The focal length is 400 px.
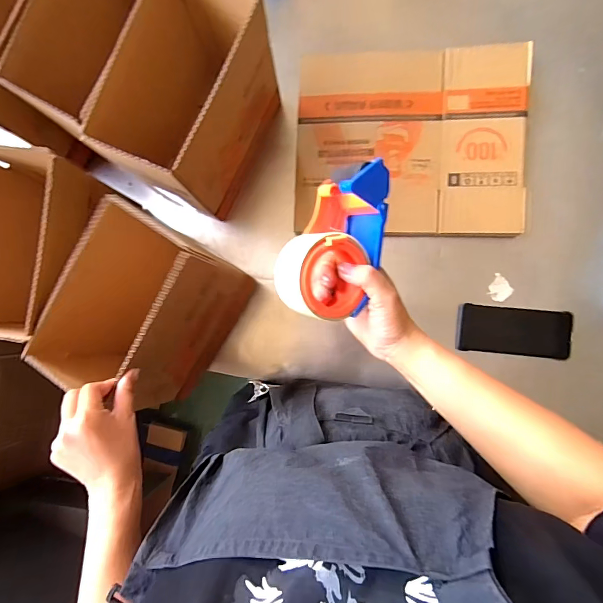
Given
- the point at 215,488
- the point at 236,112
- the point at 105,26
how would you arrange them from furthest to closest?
the point at 105,26 → the point at 236,112 → the point at 215,488

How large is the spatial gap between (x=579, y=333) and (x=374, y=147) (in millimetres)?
433

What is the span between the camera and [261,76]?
1.903 ft

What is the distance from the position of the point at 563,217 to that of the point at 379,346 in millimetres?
444

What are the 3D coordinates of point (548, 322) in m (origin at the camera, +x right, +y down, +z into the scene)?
(0.373, 0.033, 0.626)

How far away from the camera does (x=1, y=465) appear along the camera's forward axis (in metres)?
0.945

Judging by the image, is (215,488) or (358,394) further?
(358,394)

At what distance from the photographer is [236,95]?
529mm

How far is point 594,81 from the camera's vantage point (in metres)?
0.667

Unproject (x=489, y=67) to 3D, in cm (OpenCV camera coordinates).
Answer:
(29.4, -36.7, 66.5)

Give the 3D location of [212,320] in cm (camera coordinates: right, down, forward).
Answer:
(-13.5, 2.9, 58.9)

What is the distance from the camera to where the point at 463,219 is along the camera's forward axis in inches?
25.71

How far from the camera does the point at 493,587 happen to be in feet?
0.543

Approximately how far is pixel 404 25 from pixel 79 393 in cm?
75.2

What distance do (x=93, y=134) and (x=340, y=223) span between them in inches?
12.80

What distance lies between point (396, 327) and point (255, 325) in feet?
1.115

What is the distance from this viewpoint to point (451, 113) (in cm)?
67.1

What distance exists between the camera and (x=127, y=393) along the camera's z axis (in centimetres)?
43.5

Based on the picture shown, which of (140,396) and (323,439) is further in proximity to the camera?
(140,396)

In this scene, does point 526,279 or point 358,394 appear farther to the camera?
point 526,279

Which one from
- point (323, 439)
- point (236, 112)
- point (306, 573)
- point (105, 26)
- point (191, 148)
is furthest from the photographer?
point (105, 26)

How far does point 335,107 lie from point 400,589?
66.8cm

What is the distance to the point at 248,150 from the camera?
647mm
